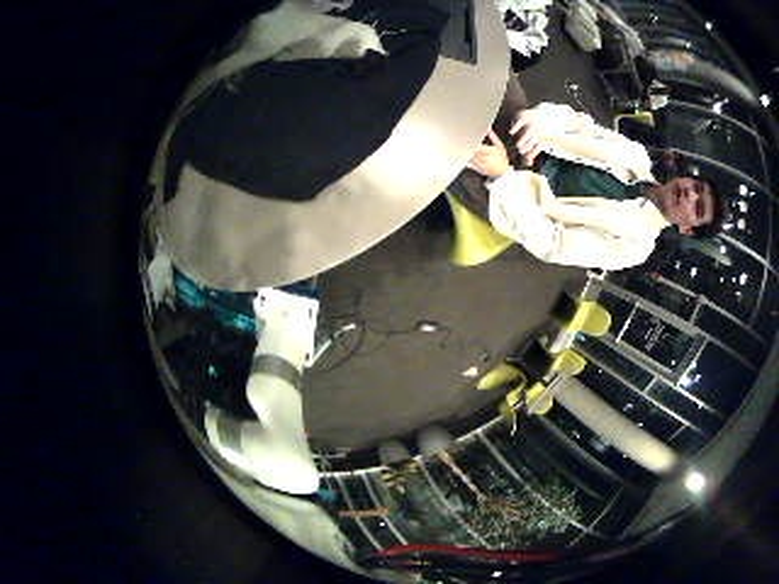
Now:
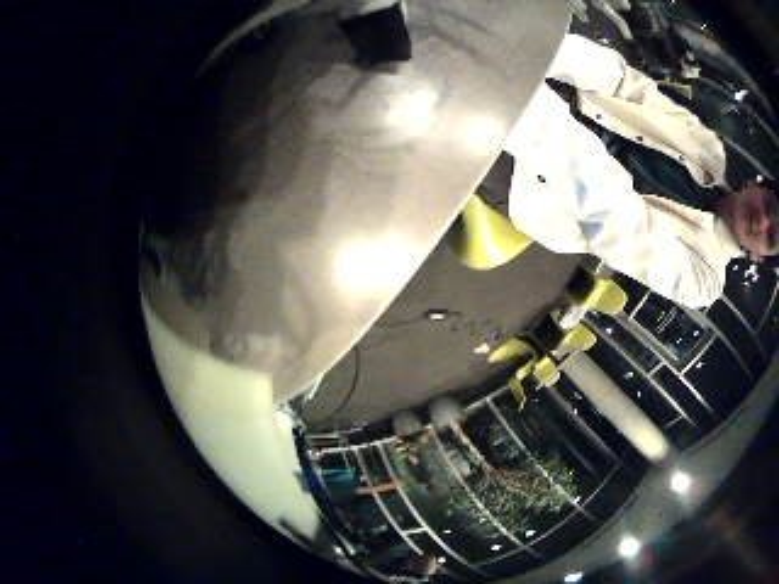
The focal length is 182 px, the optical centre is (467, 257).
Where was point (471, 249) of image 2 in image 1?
[460, 248]
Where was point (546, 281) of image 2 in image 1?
[531, 304]
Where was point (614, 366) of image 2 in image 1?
[608, 390]
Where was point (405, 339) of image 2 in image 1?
[396, 351]
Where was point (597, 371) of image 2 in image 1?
[591, 395]
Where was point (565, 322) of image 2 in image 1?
[554, 348]
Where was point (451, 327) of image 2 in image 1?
[440, 343]
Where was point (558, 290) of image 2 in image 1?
[544, 314]
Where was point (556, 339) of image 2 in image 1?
[546, 364]
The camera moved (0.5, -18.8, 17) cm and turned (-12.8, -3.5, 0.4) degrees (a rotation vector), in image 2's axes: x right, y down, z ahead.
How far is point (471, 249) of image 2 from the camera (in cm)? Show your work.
Same point in image 1: (460, 248)
Lens distortion: small
Corrected for the turn = (460, 248) rotated by (12.8, 3.5, -0.4) degrees = (471, 206)
Shift in y = 206 - 249 = -43 px
Pixels from centre = 206 - 257 = -51 px
Depth = (focal length × move down - pixels from centre × move ahead) / shift = (182 × (-18.8) - (-51) × 17) / (-43) = (-3421.6 - (-867)) / (-43) = -2554.6 / (-43) = 59.4 cm
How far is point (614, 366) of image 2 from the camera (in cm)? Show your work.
Same point in image 1: (608, 390)
Lens distortion: too large to triangulate
Depth by eye ≈ 340.9 cm
